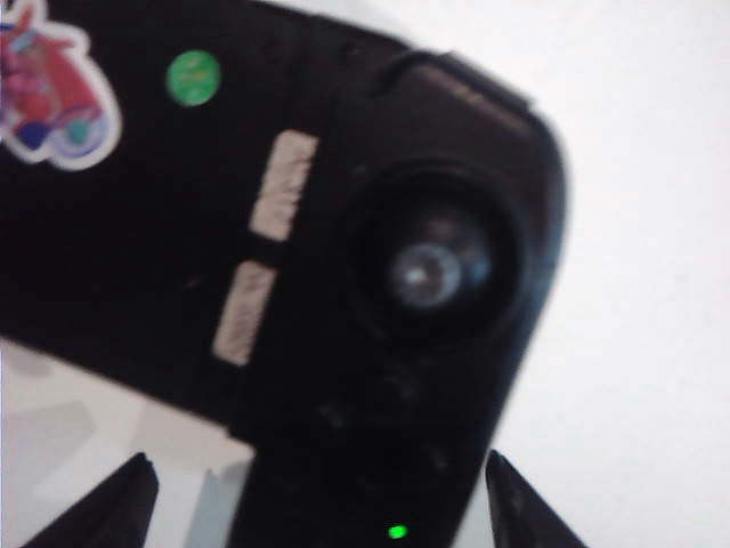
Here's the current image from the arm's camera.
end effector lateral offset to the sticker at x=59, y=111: 5 cm left.
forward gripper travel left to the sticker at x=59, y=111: 3 cm.
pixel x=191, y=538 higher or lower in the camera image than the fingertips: Lower.
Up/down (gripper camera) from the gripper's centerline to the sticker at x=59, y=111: Up.
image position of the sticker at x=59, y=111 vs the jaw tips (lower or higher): Higher.
